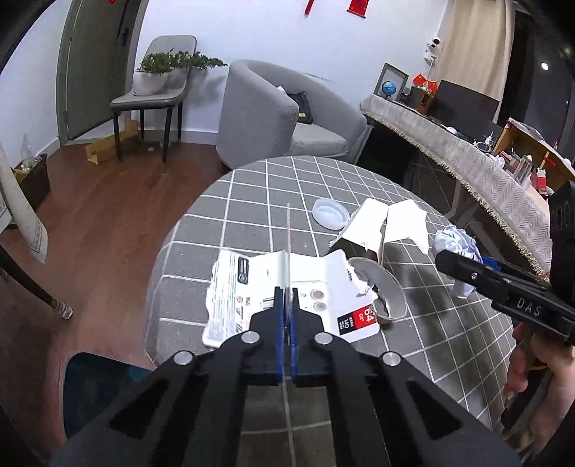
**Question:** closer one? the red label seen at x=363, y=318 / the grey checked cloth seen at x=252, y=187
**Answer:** red label

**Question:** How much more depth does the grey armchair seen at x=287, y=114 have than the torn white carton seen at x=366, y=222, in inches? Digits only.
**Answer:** 20.8

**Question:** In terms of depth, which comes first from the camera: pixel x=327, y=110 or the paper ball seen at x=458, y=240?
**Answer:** paper ball seen at x=458, y=240

